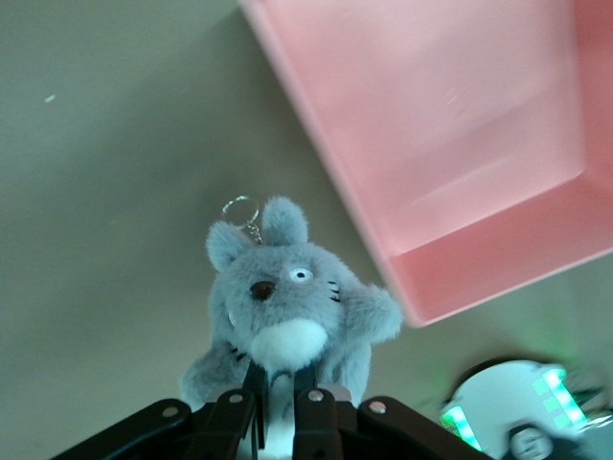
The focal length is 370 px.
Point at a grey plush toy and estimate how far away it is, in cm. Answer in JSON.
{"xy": [290, 309], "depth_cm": 14.9}
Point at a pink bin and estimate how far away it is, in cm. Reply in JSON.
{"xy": [456, 117], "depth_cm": 34.9}
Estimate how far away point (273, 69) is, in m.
0.31
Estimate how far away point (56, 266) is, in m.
0.41
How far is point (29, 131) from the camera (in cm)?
32.6
